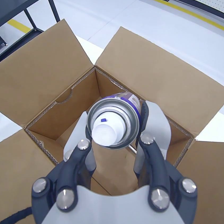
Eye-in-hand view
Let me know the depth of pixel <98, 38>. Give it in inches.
55.2 in or so.

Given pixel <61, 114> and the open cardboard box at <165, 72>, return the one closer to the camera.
Looks like the open cardboard box at <165, 72>.

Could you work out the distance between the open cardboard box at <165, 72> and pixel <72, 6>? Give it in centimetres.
200.1 cm

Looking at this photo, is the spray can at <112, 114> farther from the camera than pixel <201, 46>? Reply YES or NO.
NO

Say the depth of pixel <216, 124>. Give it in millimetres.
Its depth is about 430 mm.

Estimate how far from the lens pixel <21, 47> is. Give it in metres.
Its depth is about 0.243 m.

